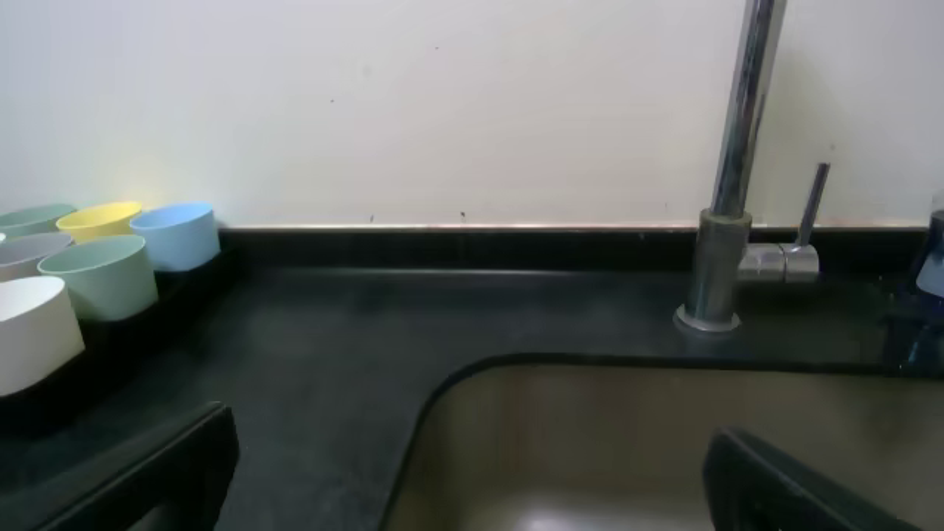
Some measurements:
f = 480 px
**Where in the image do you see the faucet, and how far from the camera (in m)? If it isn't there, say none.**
(x=730, y=177), 0.346 metres

